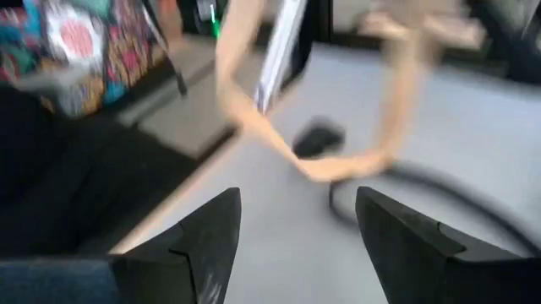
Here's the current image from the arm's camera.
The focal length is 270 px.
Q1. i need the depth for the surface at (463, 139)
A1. Approx. 9.2 in.

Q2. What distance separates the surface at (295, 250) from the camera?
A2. Approx. 7.5 in.

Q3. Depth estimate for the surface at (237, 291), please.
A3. Approx. 7.0 in.

